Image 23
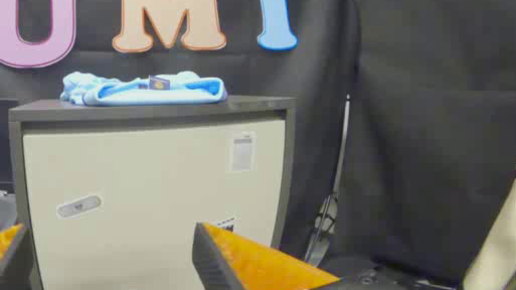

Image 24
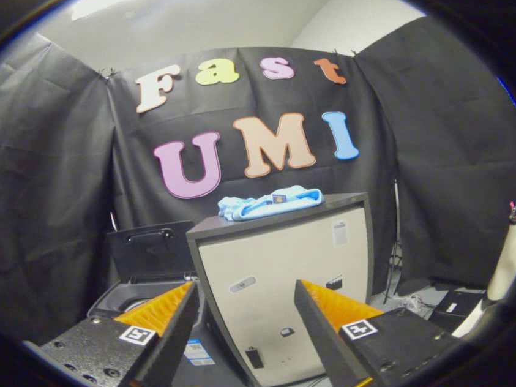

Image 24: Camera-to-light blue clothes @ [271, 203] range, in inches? Roughly 15.5 in.
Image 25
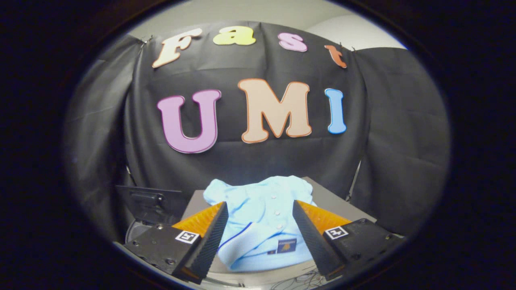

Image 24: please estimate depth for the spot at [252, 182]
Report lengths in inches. Close to 34.4 in.
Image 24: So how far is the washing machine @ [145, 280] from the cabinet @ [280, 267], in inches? Best guess: 21.0 in.
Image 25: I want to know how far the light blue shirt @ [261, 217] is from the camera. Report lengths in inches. 8.2 in, roughly.
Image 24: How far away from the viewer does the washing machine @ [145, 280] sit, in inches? Looks like 22.9 in.
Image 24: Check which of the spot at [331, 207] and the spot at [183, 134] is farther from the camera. The spot at [183, 134] lies farther out.
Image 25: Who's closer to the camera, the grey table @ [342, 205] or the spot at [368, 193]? the grey table @ [342, 205]
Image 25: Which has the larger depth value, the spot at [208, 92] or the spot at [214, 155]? The spot at [214, 155] lies farther out.
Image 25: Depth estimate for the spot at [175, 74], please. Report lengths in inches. 16.7 in, roughly.
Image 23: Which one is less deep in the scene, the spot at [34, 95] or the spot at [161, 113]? The spot at [161, 113] is closer to the camera.
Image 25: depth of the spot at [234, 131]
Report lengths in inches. About 21.6 in.
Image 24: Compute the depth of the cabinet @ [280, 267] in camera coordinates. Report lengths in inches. I'd say 14.6 in.
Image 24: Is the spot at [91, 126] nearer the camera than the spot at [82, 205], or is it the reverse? The spot at [82, 205], by the look of it.
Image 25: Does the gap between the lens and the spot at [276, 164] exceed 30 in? No.
